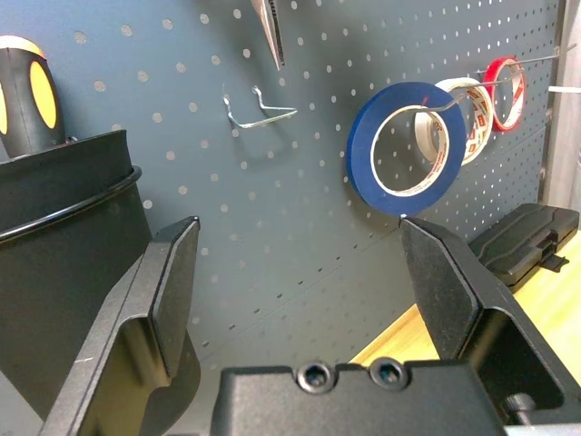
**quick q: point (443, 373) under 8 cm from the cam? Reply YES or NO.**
YES

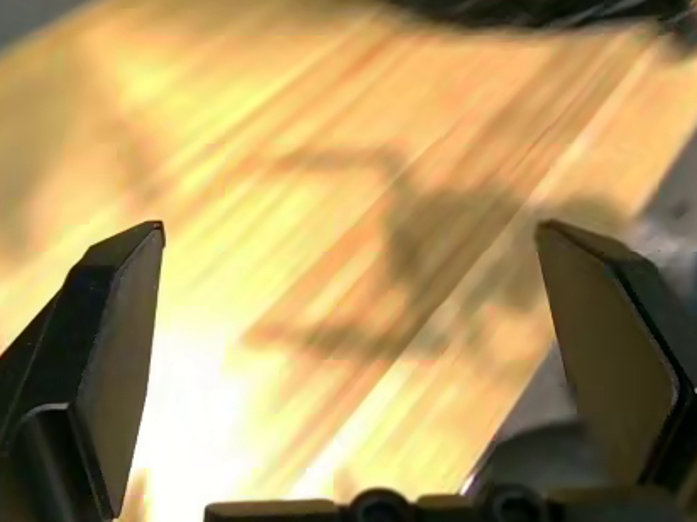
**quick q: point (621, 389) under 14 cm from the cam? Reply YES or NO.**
YES

